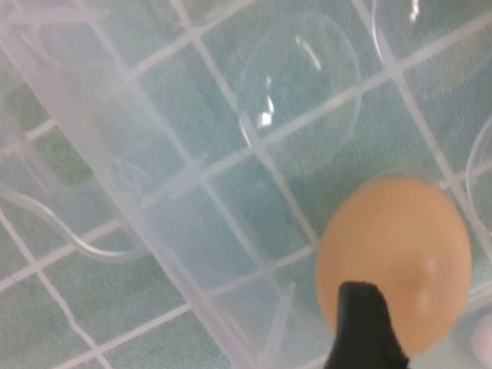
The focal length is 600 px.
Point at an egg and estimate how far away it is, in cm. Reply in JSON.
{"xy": [396, 236], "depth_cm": 16.0}
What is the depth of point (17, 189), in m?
0.227
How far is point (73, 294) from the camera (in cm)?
22.1
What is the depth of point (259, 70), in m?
0.184
